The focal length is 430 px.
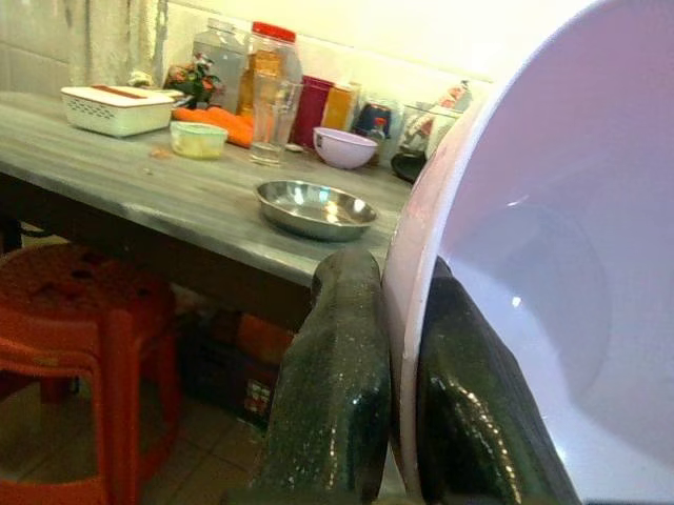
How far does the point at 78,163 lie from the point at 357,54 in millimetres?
710

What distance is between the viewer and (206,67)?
96.8 cm

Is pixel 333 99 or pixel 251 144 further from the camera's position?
pixel 333 99

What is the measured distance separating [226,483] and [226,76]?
3.080 feet

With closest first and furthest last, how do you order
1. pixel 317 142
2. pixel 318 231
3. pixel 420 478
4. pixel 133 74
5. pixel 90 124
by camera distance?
pixel 420 478, pixel 318 231, pixel 90 124, pixel 317 142, pixel 133 74

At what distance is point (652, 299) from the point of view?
0.138 meters

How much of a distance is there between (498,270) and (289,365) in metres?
0.089

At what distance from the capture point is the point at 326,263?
8.9 centimetres

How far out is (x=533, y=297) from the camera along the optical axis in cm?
13.6

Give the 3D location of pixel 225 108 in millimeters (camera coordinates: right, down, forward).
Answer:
(-270, -336, 1031)

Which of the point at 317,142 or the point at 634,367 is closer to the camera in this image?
the point at 634,367

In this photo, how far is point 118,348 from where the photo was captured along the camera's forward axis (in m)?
0.701

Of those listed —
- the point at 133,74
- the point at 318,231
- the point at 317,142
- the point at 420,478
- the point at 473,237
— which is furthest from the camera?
the point at 133,74

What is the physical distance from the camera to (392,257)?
8.0 cm

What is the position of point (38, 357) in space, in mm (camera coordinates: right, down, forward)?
(-459, 169, 651)

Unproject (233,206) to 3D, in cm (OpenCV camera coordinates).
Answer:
(-12.7, -5.0, 52.0)

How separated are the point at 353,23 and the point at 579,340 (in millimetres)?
1025

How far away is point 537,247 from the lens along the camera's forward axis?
0.436 feet

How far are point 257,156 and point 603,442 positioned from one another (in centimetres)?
70.2

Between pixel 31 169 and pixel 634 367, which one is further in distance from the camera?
pixel 31 169

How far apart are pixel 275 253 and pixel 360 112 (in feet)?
2.147

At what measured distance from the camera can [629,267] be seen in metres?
0.138

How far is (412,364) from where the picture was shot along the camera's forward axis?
0.062 metres
